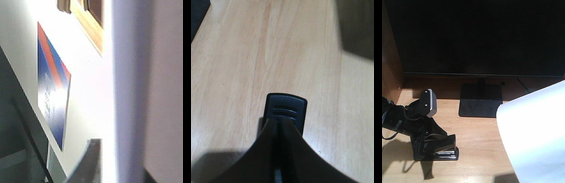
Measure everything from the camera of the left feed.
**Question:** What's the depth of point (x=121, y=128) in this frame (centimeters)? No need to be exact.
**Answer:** I'd say 8cm.

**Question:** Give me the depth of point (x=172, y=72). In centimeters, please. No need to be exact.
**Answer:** Estimated at 38cm.

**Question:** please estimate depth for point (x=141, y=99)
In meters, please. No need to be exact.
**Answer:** Maybe 0.15m.

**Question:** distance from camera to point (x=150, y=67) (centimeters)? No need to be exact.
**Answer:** Close to 38cm.

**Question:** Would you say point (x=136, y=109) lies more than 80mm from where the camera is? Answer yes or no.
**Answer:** yes

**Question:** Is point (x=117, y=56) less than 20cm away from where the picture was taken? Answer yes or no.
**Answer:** yes

